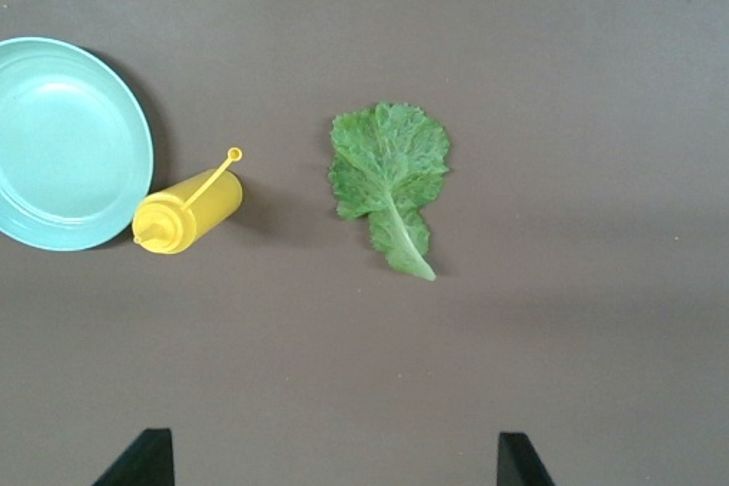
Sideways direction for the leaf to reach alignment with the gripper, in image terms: left.
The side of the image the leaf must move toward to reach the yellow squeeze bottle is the left.
